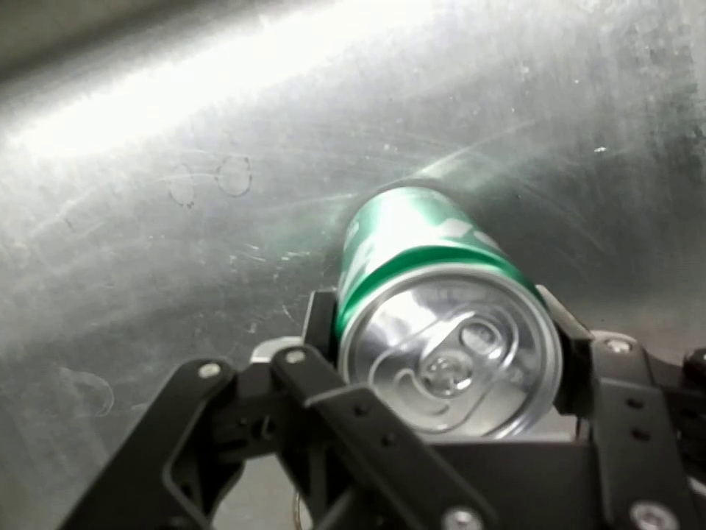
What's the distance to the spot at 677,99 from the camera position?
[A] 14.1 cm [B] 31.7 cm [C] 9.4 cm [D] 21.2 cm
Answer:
D
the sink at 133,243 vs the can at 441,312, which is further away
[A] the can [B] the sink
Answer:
B
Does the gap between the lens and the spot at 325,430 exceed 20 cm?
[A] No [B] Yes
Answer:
A
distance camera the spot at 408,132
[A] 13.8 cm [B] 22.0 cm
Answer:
B
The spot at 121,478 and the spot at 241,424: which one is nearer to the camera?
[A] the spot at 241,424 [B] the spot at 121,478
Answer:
B
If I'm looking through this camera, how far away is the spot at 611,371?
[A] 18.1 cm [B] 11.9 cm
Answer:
B
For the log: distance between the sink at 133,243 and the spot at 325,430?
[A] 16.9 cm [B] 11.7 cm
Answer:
A
